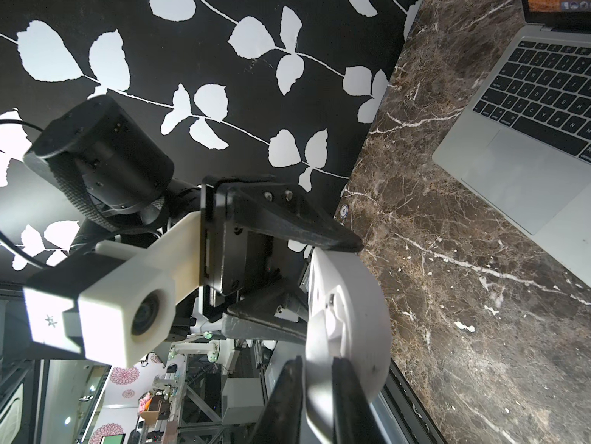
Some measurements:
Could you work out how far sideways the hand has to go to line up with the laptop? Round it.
12 inches right
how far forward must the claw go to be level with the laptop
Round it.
10 inches
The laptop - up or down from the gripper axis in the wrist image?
up
